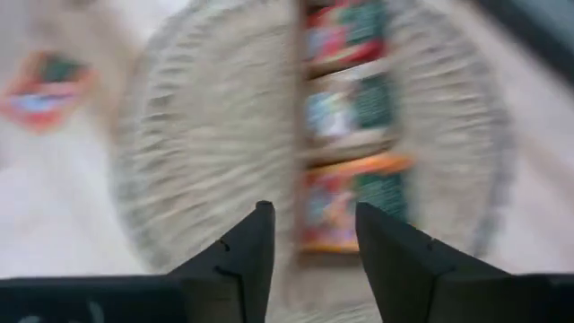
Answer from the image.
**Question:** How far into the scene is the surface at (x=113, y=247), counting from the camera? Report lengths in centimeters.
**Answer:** 25.7 cm or so.

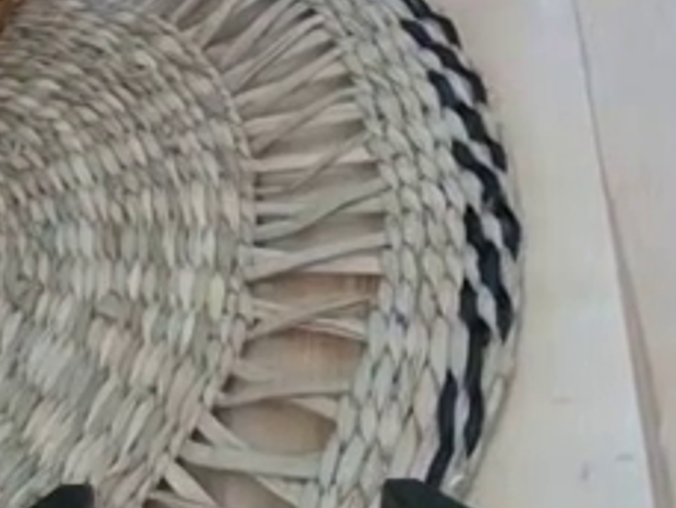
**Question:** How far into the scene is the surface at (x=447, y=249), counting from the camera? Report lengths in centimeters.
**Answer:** 23.4 cm or so.

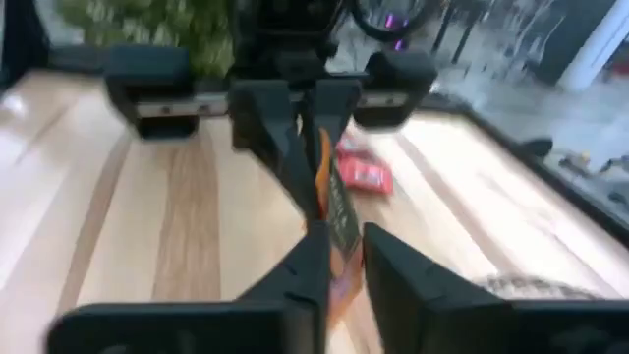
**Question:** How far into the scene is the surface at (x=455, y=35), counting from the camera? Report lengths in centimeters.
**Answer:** 415.0 cm or so.

